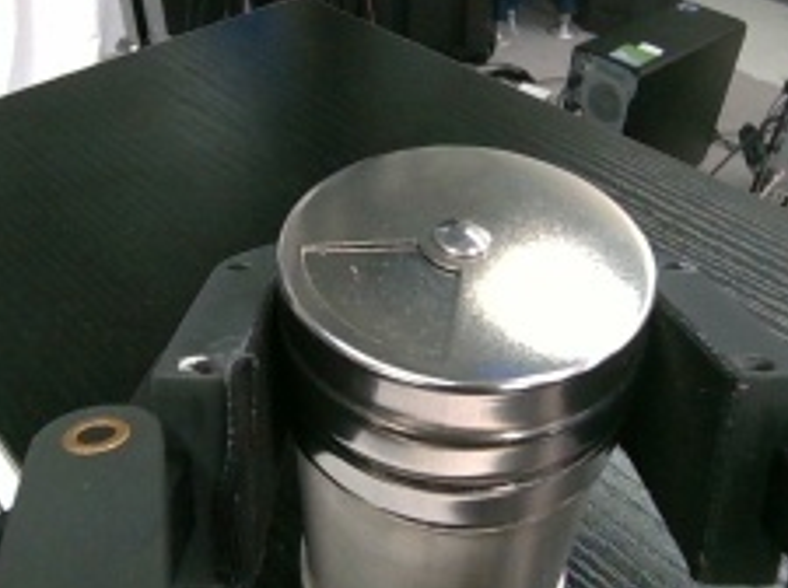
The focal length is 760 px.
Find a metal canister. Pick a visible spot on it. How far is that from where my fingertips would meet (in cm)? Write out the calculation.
Where the fingertips would meet: pixel (437, 304), depth ≈ 11.2 cm
Metal canister: pixel (516, 351), depth ≈ 6.8 cm
Ahead = object depth - fingertip depth = 6.8 - 11.2 = -4.4 cm
Right of the fingertips ≈ 0.4 cm
Down from the fingertips ≈ 0.2 cm
Total distance = √(ahead² + right² + down²) = √((-4.4)² + 0.4² + 0.2²) = 4.4 cm
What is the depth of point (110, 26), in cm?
181.6
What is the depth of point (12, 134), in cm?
24.7
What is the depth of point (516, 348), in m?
0.068
